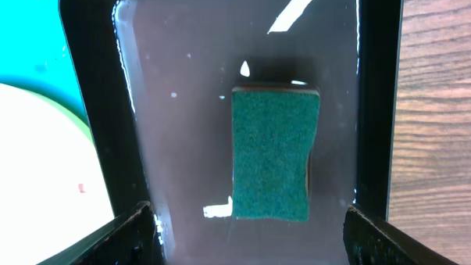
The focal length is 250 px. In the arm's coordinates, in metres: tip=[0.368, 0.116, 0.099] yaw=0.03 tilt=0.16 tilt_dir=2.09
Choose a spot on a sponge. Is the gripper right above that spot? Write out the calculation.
Sponge: pixel (275, 112)
Going straight down, the gripper lands at: (256, 143)
Gap right in the image ≈ 0.012 m
Gap up in the image ≈ 0.022 m
Image right, in the arm's axes = (cos(yaw), sin(yaw)) = (cos(0.03), sin(0.03)) = (1.000, 0.030)
Image up, in the arm's axes = (-sin(yaw), cos(yaw)) = (-0.030, 1.000)
Move = gap right × image right + gap up × image up = 0.012 × (1.000, 0.030) + 0.022 × (-0.030, 1.000) = (0.011, 0.022) m
New position = tip + move = (0.368, 0.116) + (0.011, 0.022) = (0.379, 0.138) m
Length of the move = √(0.011² + 0.022²) = 0.025 m
Lined up (within 0.02 m)? 0.025 ≥ 0.02, so no
